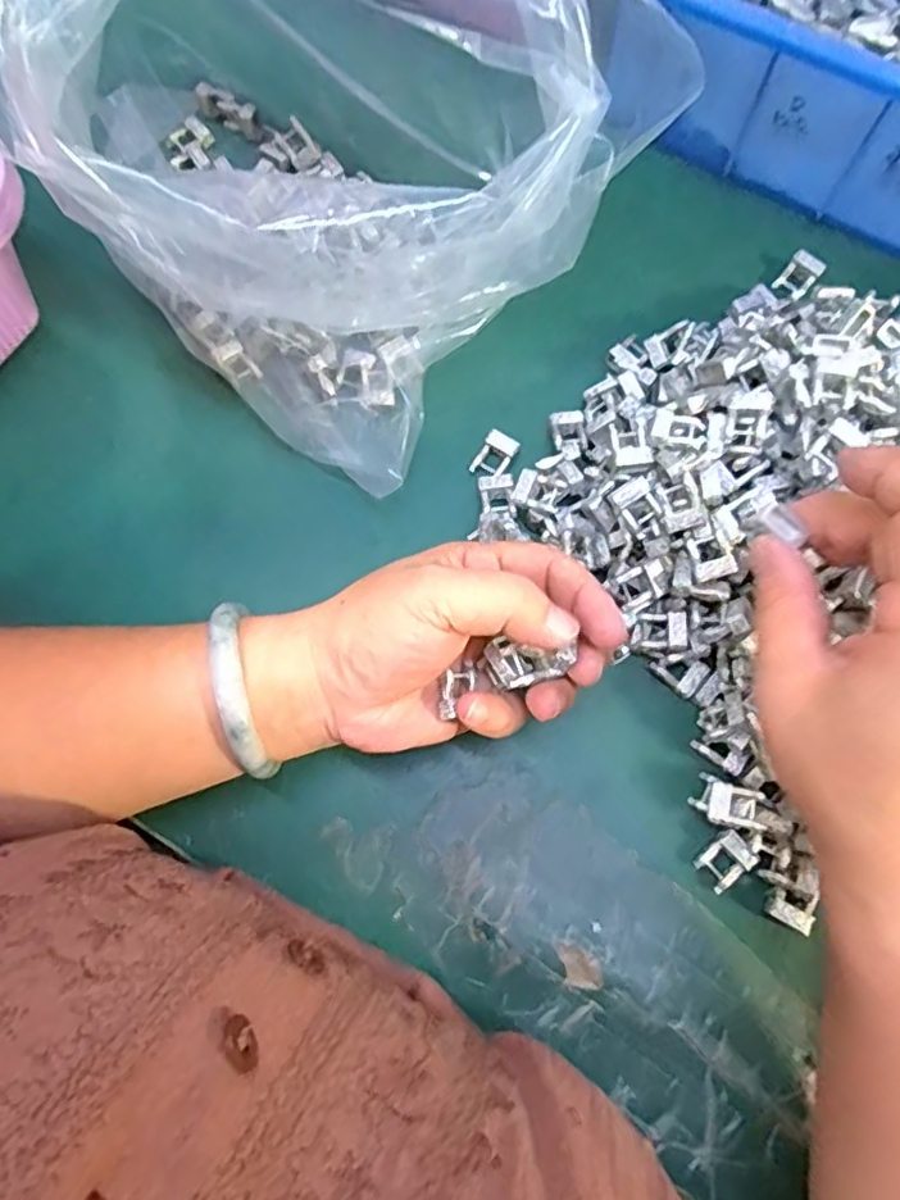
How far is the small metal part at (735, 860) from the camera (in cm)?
29.7
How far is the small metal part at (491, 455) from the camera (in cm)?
34.8
